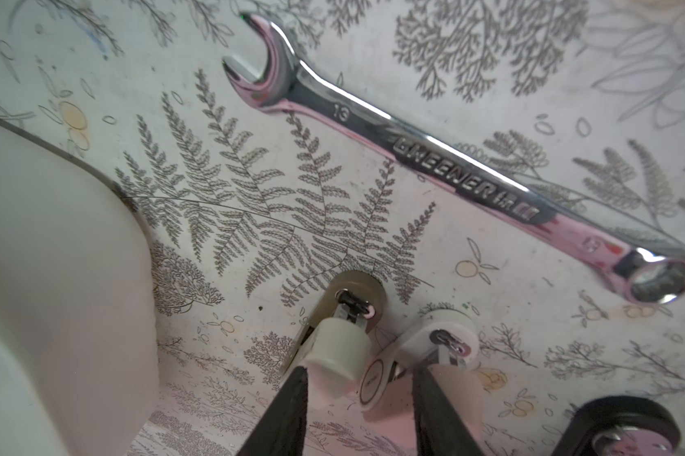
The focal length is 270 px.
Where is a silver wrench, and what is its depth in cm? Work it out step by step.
Pixel: (647, 269)
Opposite edges: (267, 64), (681, 295)
Span in the image = sqrt((681 - 267)^2 + (295 - 64)^2) = 474 px
Real span ≈ 15.6 cm
Depth = focal length * real span / span in the image = 270 * 15.6 / 474 = 8.9 cm
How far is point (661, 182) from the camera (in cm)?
8.3
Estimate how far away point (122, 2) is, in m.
0.094
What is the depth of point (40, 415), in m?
0.108
